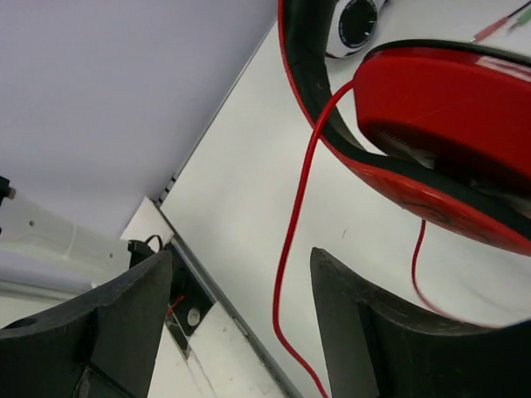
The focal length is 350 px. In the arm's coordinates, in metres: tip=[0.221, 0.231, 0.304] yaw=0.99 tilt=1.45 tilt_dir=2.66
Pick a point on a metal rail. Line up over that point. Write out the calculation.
Metal rail: at (255, 339)
Going straight down, the gripper lands at: (435, 344)
Gap right in the image ≈ -0.227 m
Gap up in the image ≈ 0.035 m
Image right, in the arm's axes = (cos(yaw), sin(yaw)) = (cos(0.99), sin(0.99)) = (0.549, 0.836)
Image up, in the arm's axes = (-sin(yaw), cos(yaw)) = (-0.836, 0.549)
Move = gap right × image right + gap up × image up = -0.227 × (0.549, 0.836) + 0.035 × (-0.836, 0.549) = (-0.154, -0.171) m
Goal = tip + move = (0.221, 0.231) + (-0.154, -0.171) = (0.067, 0.060) m
Length of the move = √((-0.154)² + (-0.171)²) = 0.230 m
Already lined up (within 0.02 m)? 0.230 ≥ 0.02, so no
